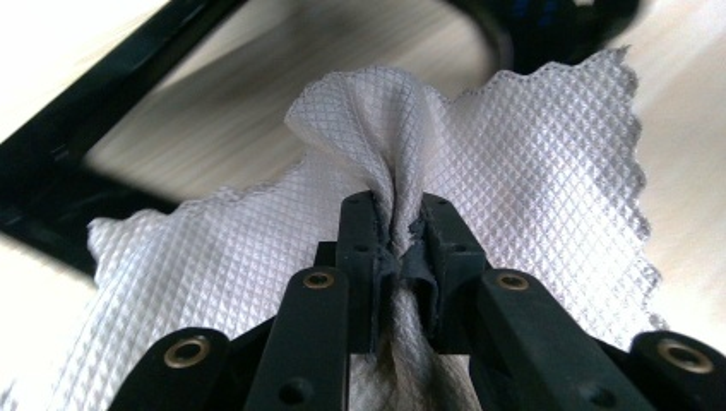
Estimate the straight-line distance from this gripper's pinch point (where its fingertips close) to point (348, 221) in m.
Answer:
0.035

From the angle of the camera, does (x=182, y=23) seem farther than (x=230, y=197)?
Yes

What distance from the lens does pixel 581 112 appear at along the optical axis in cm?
11.6

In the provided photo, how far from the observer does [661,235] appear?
0.410 ft

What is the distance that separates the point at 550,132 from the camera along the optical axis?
11.3 centimetres

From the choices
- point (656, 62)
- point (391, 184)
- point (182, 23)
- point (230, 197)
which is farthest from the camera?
point (182, 23)

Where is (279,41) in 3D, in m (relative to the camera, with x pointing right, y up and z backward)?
(-0.047, 0.093, -0.209)

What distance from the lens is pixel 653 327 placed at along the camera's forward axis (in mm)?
96

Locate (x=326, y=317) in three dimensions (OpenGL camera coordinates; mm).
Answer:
(-6, -17, -57)

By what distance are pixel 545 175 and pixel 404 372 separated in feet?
0.222

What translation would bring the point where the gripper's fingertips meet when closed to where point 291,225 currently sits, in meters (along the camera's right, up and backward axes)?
(-0.032, 0.001, -0.004)

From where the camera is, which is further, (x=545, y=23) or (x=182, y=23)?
(x=182, y=23)

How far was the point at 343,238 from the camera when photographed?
0.245ft

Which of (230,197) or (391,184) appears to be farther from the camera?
(230,197)

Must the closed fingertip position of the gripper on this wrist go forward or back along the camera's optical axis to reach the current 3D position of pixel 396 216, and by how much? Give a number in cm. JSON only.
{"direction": "back", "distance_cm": 2.2}

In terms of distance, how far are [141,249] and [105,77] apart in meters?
0.124

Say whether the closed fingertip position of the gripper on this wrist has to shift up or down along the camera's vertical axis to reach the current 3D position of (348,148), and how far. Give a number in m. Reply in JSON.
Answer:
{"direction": "up", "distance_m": 0.023}

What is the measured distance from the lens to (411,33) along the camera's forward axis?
7.81 inches

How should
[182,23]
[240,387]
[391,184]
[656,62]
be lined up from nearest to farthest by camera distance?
[240,387] → [391,184] → [656,62] → [182,23]

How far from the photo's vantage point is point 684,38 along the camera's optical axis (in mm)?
172

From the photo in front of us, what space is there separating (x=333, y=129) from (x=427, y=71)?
98 mm

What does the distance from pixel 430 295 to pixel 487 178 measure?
47mm

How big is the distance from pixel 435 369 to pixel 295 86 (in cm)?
15.2

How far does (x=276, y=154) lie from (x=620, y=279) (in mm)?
133

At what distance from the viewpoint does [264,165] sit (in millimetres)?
162

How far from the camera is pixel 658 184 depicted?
0.135 m

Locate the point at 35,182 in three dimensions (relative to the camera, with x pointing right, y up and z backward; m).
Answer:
(-0.148, 0.011, -0.166)
